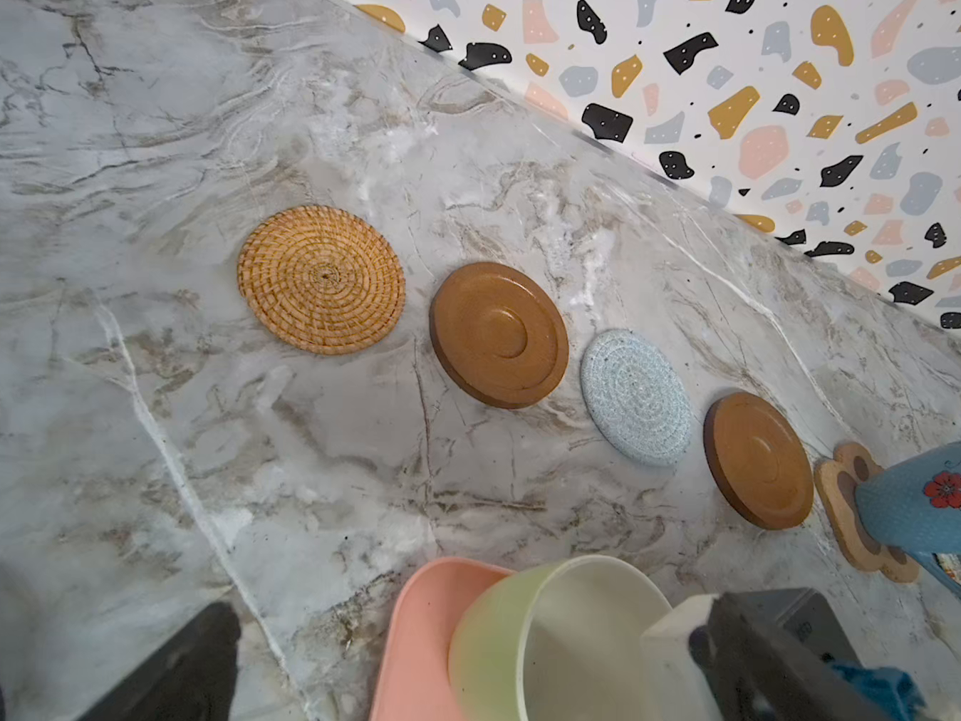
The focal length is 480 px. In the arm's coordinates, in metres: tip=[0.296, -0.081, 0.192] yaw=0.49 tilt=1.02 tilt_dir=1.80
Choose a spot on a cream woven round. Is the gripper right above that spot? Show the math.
Cream woven round: at (320, 273)
Going straight down, the gripper lands at: (323, 640)
Gap right in the picture ≈ -0.031 m
Gap up in the picture ≈ 0.200 m
Picture right, in the arm's axes = (cos(yaw), sin(yaw)) = (cos(0.49), sin(0.49)) = (0.882, 0.471)
Picture up, in the arm's axes = (-sin(yaw), cos(yaw)) = (-0.471, 0.882)
Move = gap right × picture right + gap up × picture up = -0.031 × (0.882, 0.471) + 0.200 × (-0.471, 0.882) = (-0.122, 0.162) m
Target = tip + move = (0.296, -0.081) + (-0.122, 0.162) = (0.174, 0.081) m
Distance to move = √((-0.122)² + 0.162²) = 0.203 m
Lined up (within 0.02 m)? 0.203 ≥ 0.02, so no
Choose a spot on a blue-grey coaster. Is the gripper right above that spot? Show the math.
Blue-grey coaster: at (633, 389)
Going straight down, the gripper lands at: (323, 640)
Gap right in the picture ≈ 0.218 m
Gap up in the picture ≈ 0.162 m
Picture right, in the arm's axes = (cos(yaw), sin(yaw)) = (cos(0.49), sin(0.49)) = (0.882, 0.471)
Picture up, in the arm's axes = (-sin(yaw), cos(yaw)) = (-0.471, 0.882)
Move = gap right × picture right + gap up × picture up = 0.218 × (0.882, 0.471) + 0.162 × (-0.471, 0.882) = (0.116, 0.246) m
Target = tip + move = (0.296, -0.081) + (0.116, 0.246) = (0.412, 0.165) m
Distance to move = √(0.116² + 0.246²) = 0.272 m
Lined up (within 0.02 m)? 0.272 ≥ 0.02, so no
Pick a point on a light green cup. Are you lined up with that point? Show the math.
Light green cup: at (514, 629)
Going straight down, the gripper lands at: (323, 640)
Gap right in the picture ≈ 0.058 m
Gap up in the picture ≈ 0.003 m
Picture right, in the arm's axes = (cos(yaw), sin(yaw)) = (cos(0.49), sin(0.49)) = (0.882, 0.471)
Picture up, in the arm's axes = (-sin(yaw), cos(yaw)) = (-0.471, 0.882)
Move = gap right × picture right + gap up × picture up = 0.058 × (0.882, 0.471) + 0.003 × (-0.471, 0.882) = (0.050, 0.030) m
Target = tip + move = (0.296, -0.081) + (0.050, 0.030) = (0.346, -0.051) m
Distance to move = √(0.050² + 0.030²) = 0.058 m
Lined up (within 0.02 m)? 0.058 ≥ 0.02, so no
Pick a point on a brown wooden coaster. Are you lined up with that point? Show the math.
Brown wooden coaster: at (501, 341)
Going straight down, the gripper lands at: (323, 640)
Gap right in the picture ≈ 0.101 m
Gap up in the picture ≈ 0.179 m
Picture right, in the arm's axes = (cos(yaw), sin(yaw)) = (cos(0.49), sin(0.49)) = (0.882, 0.471)
Picture up, in the arm's axes = (-sin(yaw), cos(yaw)) = (-0.471, 0.882)
Move = gap right × picture right + gap up × picture up = 0.101 × (0.882, 0.471) + 0.179 × (-0.471, 0.882) = (0.005, 0.205) m
Target = tip + move = (0.296, -0.081) + (0.005, 0.205) = (0.301, 0.124) m
Distance to move = √(0.005² + 0.205²) = 0.205 m
Lined up (within 0.02 m)? 0.205 ≥ 0.02, so no
